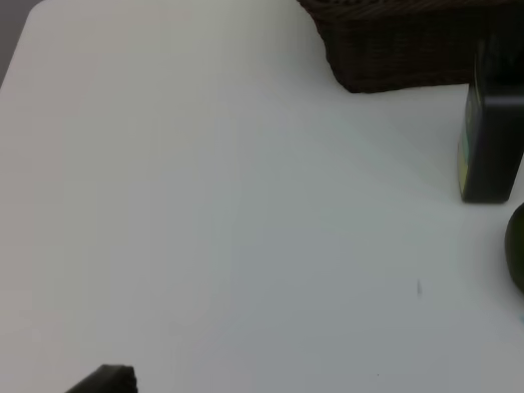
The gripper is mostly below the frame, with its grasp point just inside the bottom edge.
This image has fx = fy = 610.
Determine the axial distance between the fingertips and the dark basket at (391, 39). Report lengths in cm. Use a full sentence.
To be level with the dark basket at (391, 39), the gripper must still advance 37.9 cm.
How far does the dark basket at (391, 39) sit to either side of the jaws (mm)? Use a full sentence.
Laterally, the dark basket at (391, 39) lies away from the gripper tips by 48 mm right.
